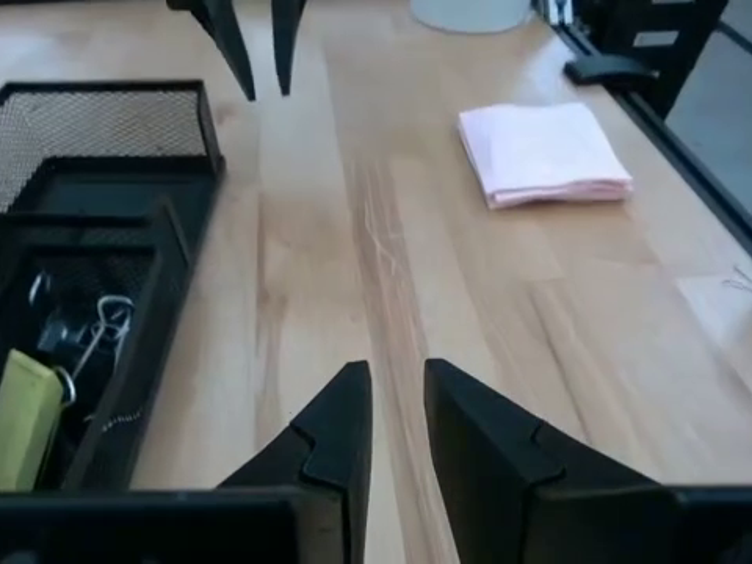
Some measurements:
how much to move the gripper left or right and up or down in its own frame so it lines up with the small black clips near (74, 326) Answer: left: 11.9 cm, then down: 2.8 cm
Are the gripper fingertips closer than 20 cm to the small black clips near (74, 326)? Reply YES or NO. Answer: YES
